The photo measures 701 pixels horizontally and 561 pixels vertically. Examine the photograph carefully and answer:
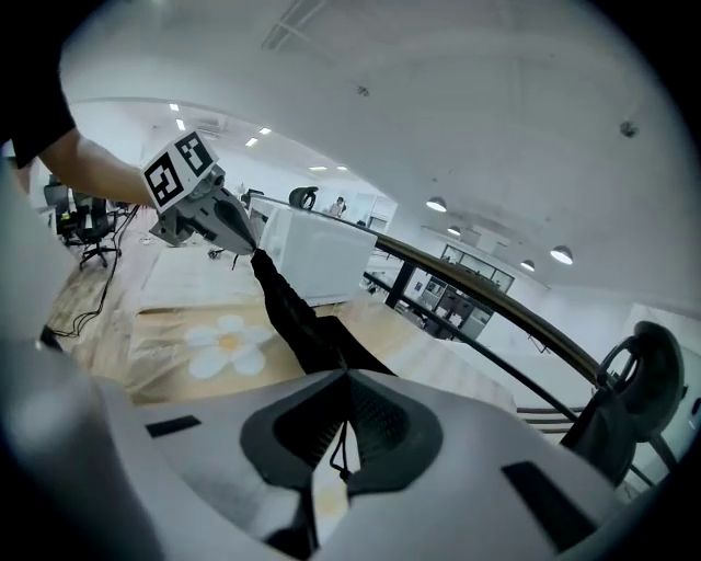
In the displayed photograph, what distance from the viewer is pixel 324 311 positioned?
0.493m

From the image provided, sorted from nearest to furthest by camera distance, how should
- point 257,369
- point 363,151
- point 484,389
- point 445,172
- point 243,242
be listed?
point 243,242, point 257,369, point 484,389, point 363,151, point 445,172

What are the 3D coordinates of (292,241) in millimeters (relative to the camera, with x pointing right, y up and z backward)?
(-122, 96, -332)

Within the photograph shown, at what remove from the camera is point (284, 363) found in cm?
29.0

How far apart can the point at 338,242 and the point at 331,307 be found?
8.40 inches

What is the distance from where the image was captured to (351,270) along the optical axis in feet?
1.650

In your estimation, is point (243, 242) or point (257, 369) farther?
point (257, 369)

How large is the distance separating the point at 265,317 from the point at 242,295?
11.3 cm

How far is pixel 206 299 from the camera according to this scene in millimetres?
342

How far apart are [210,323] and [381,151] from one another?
4.231 m

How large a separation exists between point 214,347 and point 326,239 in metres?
0.335

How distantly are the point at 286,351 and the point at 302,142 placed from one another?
134.09 inches

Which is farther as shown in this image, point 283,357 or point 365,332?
point 365,332

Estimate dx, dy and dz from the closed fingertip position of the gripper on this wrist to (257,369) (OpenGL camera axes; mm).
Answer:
(-158, -95, -148)

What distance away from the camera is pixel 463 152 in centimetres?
240.3

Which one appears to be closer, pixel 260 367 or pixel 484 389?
pixel 260 367

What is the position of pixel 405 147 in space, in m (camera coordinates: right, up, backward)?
(1.258, 3.183, -3.001)

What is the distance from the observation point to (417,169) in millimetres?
3652

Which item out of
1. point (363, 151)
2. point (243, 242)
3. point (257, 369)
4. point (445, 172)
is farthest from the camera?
point (445, 172)

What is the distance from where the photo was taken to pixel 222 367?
0.742ft

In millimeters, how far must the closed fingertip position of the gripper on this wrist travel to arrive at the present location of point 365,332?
382

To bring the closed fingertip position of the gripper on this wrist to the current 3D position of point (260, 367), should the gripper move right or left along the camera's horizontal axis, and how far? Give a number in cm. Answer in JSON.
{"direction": "left", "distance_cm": 15.7}

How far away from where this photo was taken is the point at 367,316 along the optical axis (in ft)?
1.856

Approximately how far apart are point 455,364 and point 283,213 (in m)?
0.664

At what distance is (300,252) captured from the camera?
358 mm

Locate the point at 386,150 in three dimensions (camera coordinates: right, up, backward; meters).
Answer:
(0.791, 3.039, -3.026)

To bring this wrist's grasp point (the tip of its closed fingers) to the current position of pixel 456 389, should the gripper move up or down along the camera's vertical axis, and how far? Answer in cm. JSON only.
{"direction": "down", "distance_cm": 22.5}
